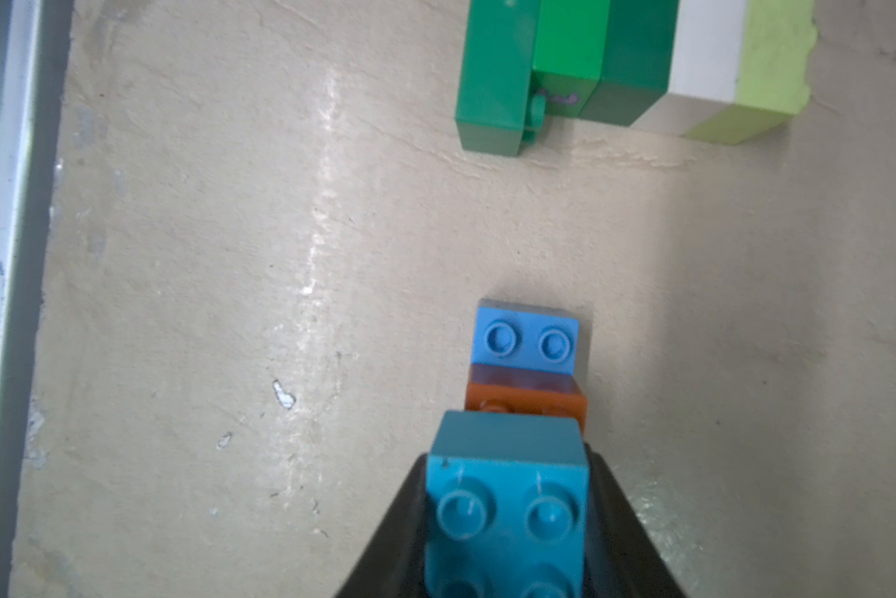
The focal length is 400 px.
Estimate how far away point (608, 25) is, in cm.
11.0
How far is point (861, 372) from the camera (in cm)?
14.8
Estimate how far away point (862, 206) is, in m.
0.148
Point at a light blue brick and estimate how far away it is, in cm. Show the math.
Location: (506, 480)
Opposite edges: (431, 513), (585, 519)
Size in pixels = √((585 - 431)² + (519 - 513)²) = 154 px
Real size ≈ 3.0 cm
Distance = focal length · real size / size in pixels = 400 · 3.0 / 154 = 7.8 cm
